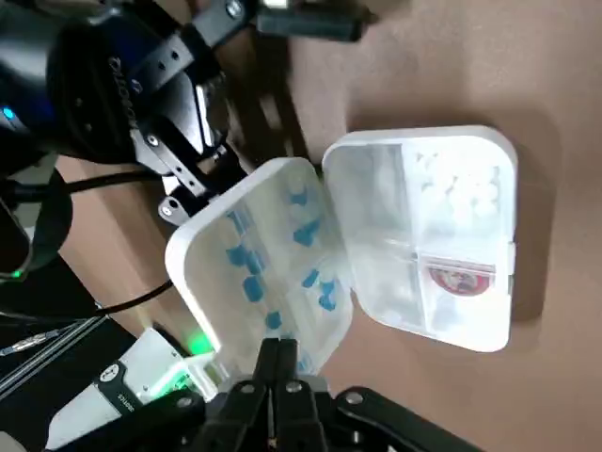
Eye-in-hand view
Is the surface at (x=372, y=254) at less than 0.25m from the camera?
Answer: Yes
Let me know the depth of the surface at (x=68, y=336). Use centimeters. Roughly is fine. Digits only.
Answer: 120
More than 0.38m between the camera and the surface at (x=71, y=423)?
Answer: Yes
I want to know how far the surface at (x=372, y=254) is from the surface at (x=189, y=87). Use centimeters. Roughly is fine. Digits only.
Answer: 12
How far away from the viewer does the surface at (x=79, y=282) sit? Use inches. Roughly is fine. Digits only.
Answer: 49
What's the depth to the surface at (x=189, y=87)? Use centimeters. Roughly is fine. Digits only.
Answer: 15
